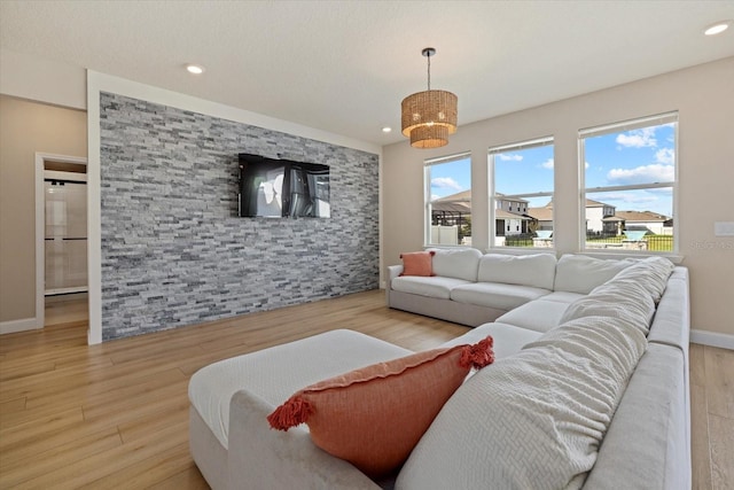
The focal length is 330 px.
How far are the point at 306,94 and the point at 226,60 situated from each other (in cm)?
97

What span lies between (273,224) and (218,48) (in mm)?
2226

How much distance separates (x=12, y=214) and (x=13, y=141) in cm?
81

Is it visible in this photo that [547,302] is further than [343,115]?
No

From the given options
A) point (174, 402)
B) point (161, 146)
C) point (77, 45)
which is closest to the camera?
point (174, 402)

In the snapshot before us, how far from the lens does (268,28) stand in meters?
2.52

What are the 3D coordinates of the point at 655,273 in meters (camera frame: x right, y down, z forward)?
(1.81, 0.18, 2.04)

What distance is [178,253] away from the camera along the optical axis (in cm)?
371

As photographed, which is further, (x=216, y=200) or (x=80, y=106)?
(x=216, y=200)

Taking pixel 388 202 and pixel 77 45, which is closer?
pixel 77 45

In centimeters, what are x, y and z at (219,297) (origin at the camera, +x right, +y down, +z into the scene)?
(-182, 65, 403)

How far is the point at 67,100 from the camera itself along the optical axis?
10.1 feet

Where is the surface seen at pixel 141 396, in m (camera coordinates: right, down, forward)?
(-1.52, 1.02, 2.19)

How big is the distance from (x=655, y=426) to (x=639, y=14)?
304 centimetres

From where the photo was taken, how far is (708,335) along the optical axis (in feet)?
10.2

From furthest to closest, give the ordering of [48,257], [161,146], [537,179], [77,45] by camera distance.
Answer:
[48,257] → [537,179] → [161,146] → [77,45]

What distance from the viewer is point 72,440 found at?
175 centimetres

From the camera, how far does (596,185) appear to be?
379cm

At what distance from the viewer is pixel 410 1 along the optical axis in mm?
2229

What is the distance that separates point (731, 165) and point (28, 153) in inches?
286

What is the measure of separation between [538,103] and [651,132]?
121cm

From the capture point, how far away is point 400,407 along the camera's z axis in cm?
70

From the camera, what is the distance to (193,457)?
5.09ft
